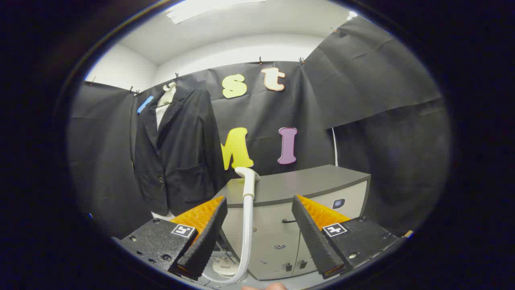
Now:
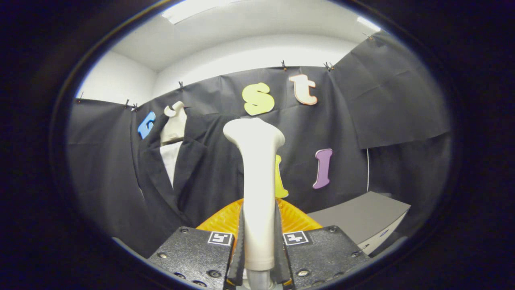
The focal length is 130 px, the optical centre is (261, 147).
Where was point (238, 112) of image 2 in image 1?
[217, 96]
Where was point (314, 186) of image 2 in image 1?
[279, 160]
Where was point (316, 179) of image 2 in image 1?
[281, 154]
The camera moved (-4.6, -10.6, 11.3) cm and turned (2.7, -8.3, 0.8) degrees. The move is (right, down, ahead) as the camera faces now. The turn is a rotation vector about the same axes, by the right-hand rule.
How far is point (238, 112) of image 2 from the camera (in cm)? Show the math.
Match in image 1: (217, 96)
Lens distortion: too large to triangulate
Depth ≈ 60.9 cm
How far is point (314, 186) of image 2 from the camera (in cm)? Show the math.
Match in image 1: (279, 160)
Lens distortion: too large to triangulate
Depth ≈ 58.5 cm
